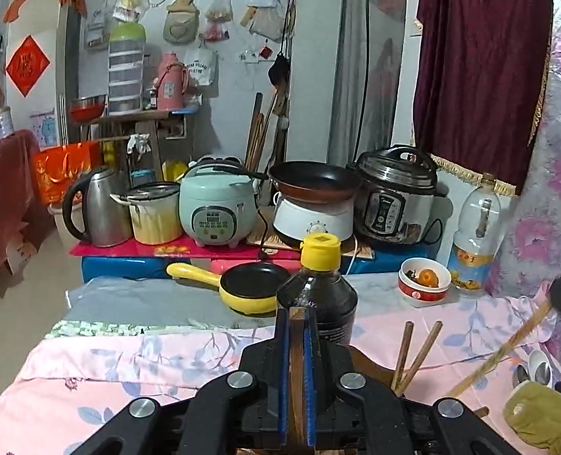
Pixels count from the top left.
Looking through the camera, the shiny metal kettle at [103, 212] is about 31.3 inches away.
The z-distance from the camera to the point at [491, 35] is 22.7 inches.
Between the shiny metal kettle at [103, 212] and the point at [116, 287], the distance is 10.0 inches.
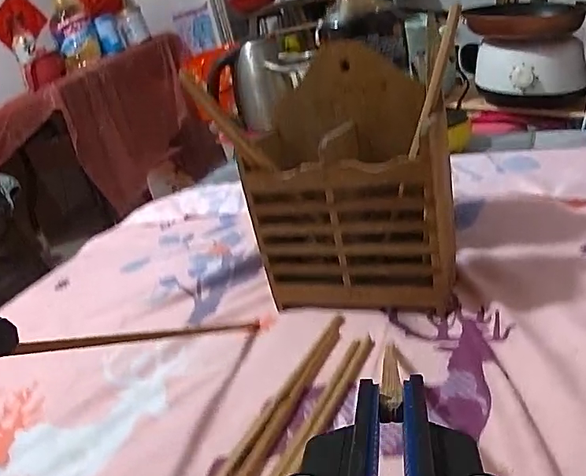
Looking through the camera, the point at [302, 101] is about 14.9 inches away.
The z-distance from the camera to the point at [344, 233] is 13.5 inches.
Between the point at [302, 101] and the point at [344, 233], the distance is 4.5 inches.
